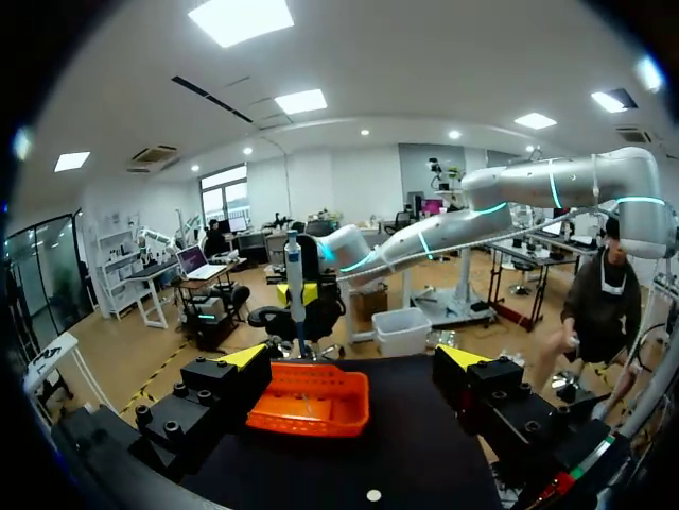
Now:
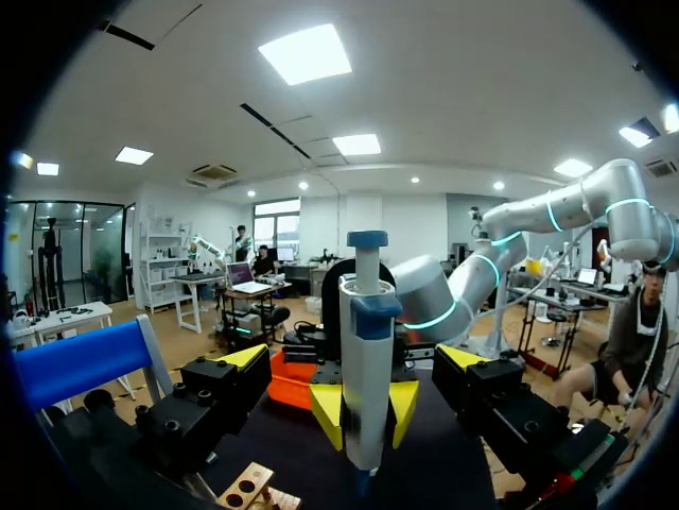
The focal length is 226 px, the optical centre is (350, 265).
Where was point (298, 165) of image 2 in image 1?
[240, 130]
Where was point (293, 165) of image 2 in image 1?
[234, 131]
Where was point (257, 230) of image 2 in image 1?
[206, 203]
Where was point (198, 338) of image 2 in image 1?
[167, 334]
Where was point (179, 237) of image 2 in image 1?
[129, 231]
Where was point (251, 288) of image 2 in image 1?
[206, 272]
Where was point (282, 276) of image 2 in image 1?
[236, 253]
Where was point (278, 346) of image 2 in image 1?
[244, 327]
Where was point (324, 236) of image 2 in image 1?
[274, 199]
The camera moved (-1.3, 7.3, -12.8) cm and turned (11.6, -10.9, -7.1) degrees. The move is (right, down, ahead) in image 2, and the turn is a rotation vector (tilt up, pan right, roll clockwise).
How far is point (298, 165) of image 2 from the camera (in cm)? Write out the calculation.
In image 1: (240, 130)
Lens distortion: too large to triangulate
Estimated depth ~ 368.3 cm
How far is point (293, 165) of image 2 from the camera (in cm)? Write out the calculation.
In image 1: (234, 131)
Lens distortion: too large to triangulate
Estimated depth ~ 364.4 cm
